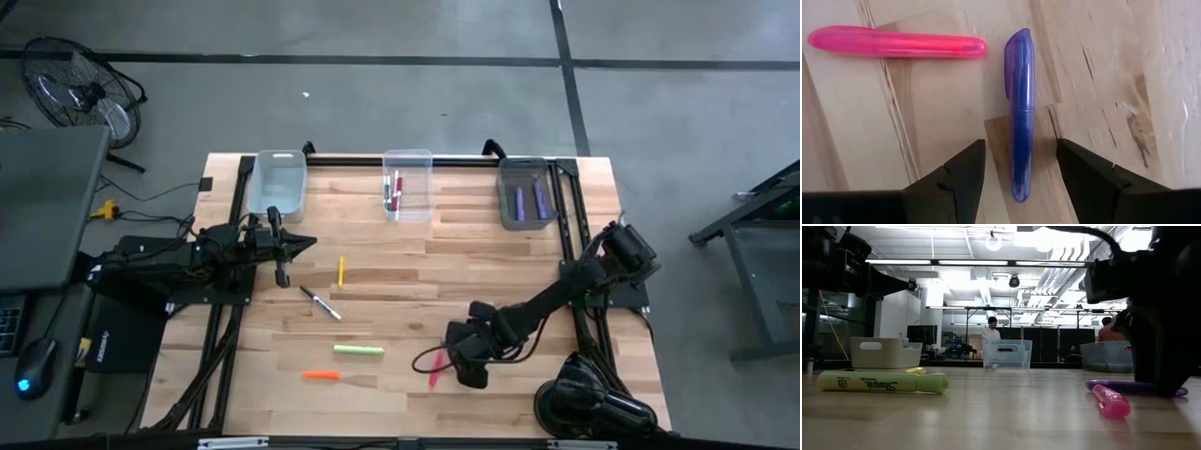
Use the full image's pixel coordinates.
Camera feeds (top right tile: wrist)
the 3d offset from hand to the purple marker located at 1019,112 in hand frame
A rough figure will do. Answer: Left: 4 millimeters / up: 24 millimeters / back: 10 millimeters
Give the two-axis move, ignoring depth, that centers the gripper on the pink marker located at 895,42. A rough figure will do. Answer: Left: 62 millimeters / up: 53 millimeters
